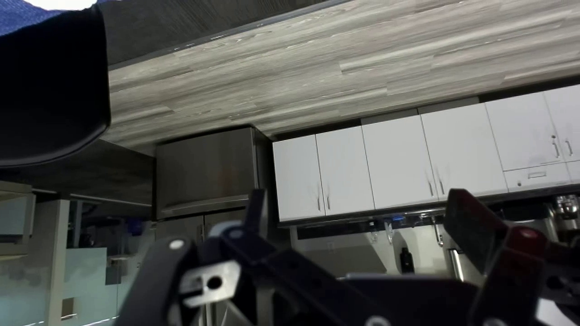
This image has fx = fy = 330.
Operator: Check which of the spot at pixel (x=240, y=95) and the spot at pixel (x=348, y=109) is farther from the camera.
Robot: spot at pixel (x=348, y=109)
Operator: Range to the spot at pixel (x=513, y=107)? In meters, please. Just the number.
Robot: 2.73
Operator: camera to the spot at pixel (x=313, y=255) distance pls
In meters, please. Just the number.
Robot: 3.79
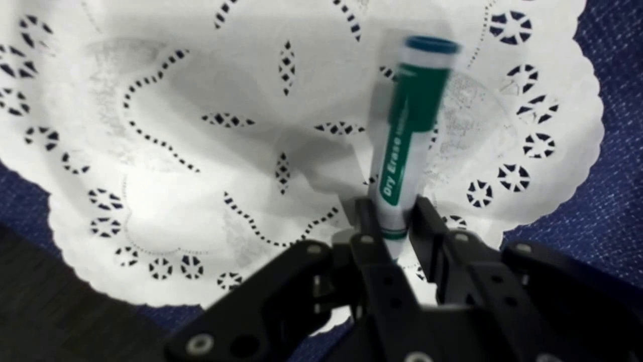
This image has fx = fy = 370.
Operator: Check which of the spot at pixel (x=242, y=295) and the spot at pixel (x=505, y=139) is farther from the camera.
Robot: spot at pixel (x=505, y=139)
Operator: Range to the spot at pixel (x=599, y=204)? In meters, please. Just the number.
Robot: 0.17
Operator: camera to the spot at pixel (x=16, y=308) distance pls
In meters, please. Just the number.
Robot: 1.22
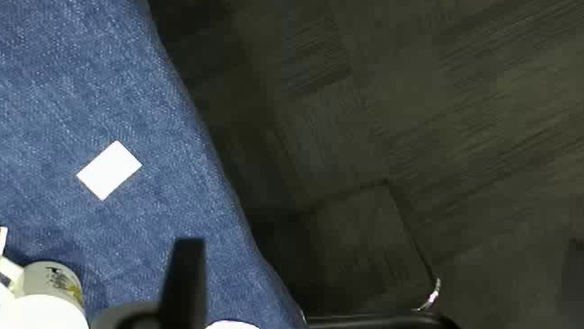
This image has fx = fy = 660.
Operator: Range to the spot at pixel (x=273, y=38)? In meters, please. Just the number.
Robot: 1.56
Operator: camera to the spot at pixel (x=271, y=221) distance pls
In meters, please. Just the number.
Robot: 1.73
